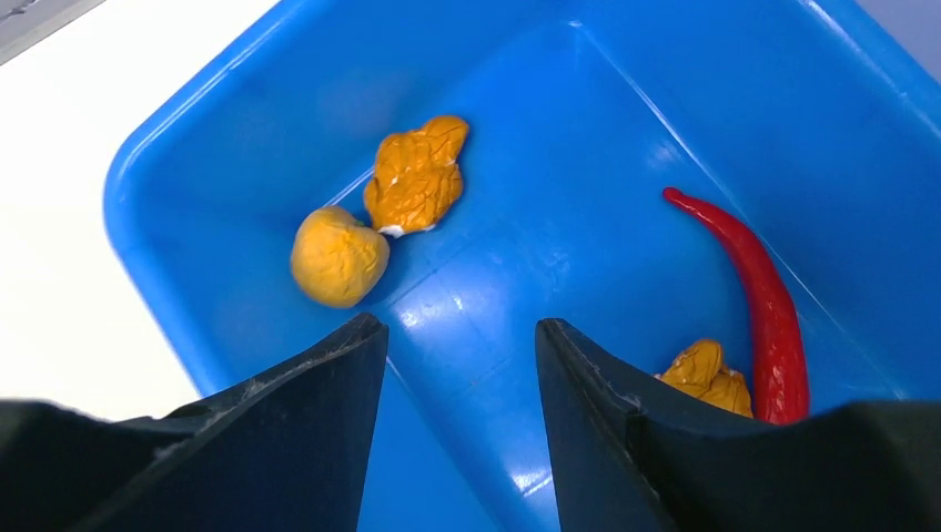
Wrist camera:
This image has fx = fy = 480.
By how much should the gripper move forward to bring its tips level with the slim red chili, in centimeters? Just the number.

2.8

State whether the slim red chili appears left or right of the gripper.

right

